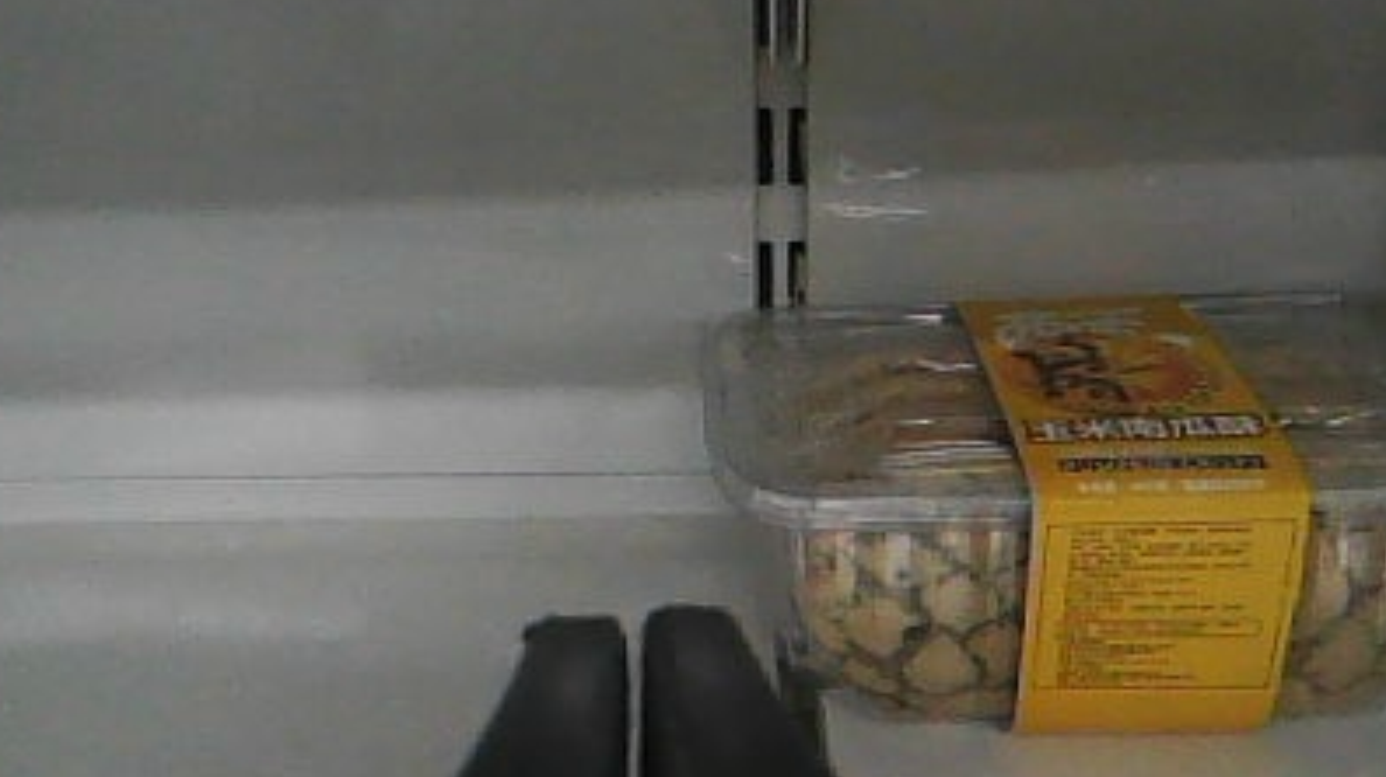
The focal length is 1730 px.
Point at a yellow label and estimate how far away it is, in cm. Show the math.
Position in the image: (1160, 467)
Edge pixels: (1033, 525), (1307, 489)
Apparent span = √((1307 - 1033)² + (525 - 489)²) = 276 px
Physical span ≈ 7.2 cm
Distance from the camera = focal length × physical span / apparent span = 1730 × 7.2 / 276 = 45.1 cm
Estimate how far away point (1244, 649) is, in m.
0.488
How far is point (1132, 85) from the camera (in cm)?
59.2
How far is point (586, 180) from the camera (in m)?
0.613
